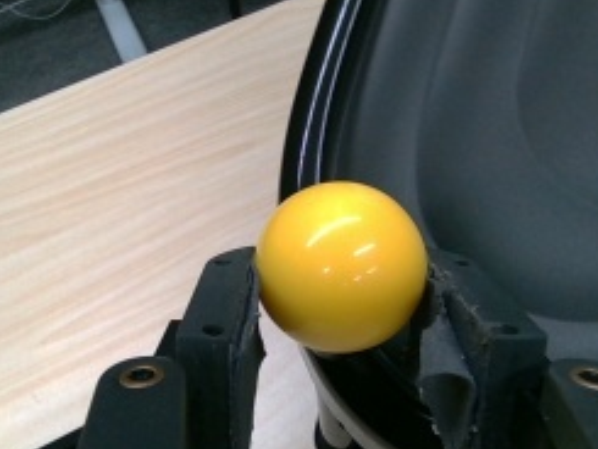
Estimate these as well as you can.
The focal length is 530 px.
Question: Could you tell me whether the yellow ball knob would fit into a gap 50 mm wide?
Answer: Yes.

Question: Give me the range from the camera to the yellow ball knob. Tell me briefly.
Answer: Close to 89 mm.

